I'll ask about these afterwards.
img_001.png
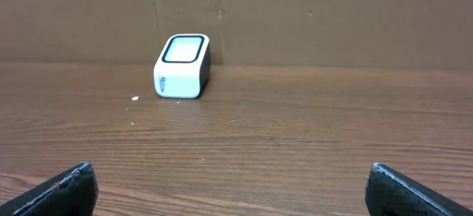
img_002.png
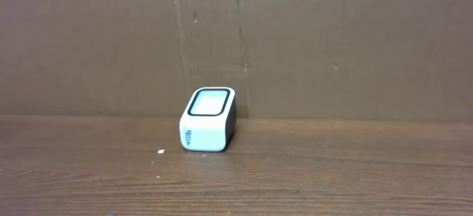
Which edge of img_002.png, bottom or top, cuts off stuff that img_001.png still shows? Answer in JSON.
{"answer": "bottom"}
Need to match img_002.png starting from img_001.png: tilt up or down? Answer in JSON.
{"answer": "up"}
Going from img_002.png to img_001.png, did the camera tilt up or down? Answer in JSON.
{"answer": "down"}
